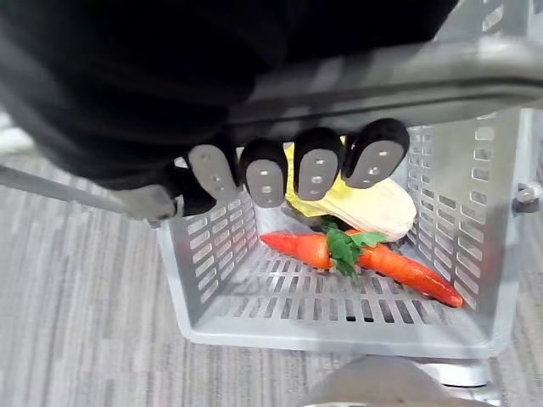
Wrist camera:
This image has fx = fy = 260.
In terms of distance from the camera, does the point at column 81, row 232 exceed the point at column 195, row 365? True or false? true
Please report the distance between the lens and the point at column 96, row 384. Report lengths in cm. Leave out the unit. 76.0
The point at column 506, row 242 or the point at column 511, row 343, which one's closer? point at column 506, row 242
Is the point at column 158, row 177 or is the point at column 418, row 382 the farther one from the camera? point at column 418, row 382
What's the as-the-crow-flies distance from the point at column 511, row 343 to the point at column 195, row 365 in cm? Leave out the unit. 80.1
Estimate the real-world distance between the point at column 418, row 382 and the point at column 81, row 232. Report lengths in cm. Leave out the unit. 112.8
